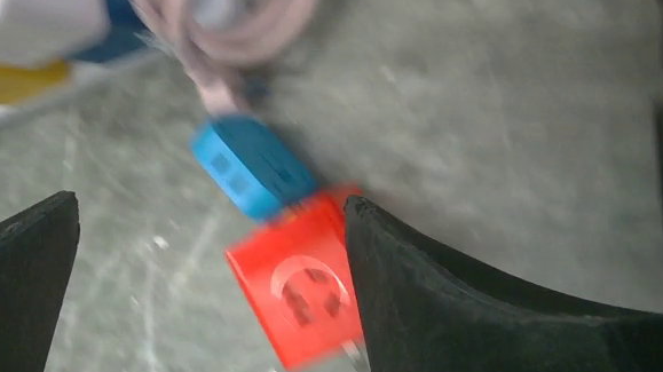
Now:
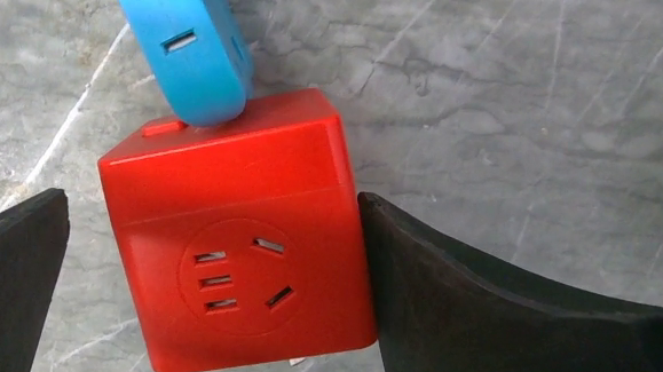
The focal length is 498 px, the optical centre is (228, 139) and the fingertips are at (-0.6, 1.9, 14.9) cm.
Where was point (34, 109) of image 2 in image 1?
[192, 221]
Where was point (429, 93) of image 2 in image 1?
[425, 190]
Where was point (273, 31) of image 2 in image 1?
[318, 162]
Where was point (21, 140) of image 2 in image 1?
[185, 239]
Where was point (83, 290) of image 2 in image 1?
[223, 334]
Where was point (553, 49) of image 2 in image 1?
[505, 152]
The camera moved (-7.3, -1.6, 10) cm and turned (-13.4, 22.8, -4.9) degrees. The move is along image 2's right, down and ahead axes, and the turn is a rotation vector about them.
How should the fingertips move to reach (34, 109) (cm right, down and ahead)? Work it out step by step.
Same point in image 1: (192, 221)
Lens distortion: small
With the camera's turn undone = (192, 221) rotated by (13.4, -22.8, 4.9) degrees = (-27, 92)
Shift in x = -27 - 34 = -61 px
Pixels from centre = -27 - 228 = -255 px
Depth = (focal length * move right - pixels from centre * move ahead) / shift = (498 * (-7.3) - (-255) * 10) / (-61) = (-3635.4 - (-2550)) / (-61) = -1085.4 / (-61) = 17.8 cm
Right of the camera = (x - centre x) * depth / focal length = (34 - 228) * 17.8 / 498 = -6.9 cm
Down from the camera = (y - centre y) * depth / focal length = (109 - 139) * 17.8 / 498 = -1.1 cm
Offset = (right, down, depth) - fingertips = (-6.9, -1.1, 17.8) - (-0.6, 1.9, 14.9) = (-6.3, -3.0, 2.9) cm
Would closing now pinch that exact spot? no
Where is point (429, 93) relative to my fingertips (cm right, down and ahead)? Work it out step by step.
Same point in image 1: (425, 190)
Lens distortion: small
With the camera's turn undone = (425, 190) rotated by (13.4, -22.8, 4.9) degrees = (217, 79)
Shift in x = 217 - 429 = -212 px
Pixels from centre = 217 - 228 = -11 px
Depth = (focal length * move right - pixels from centre * move ahead) / shift = (498 * (-7.3) - (-11) * 10) / (-212) = (-3635.4 - (-110)) / (-212) = -3525.4 / (-212) = 16.6 cm
Right of the camera = (x - centre x) * depth / focal length = (429 - 228) * 16.6 / 498 = 6.7 cm
Down from the camera = (y - centre y) * depth / focal length = (93 - 139) * 16.6 / 498 = -1.5 cm
Offset = (right, down, depth) - fingertips = (6.7, -1.5, 16.6) - (-0.6, 1.9, 14.9) = (7.3, -3.4, 1.7) cm
Would closing now pinch that exact spot? no
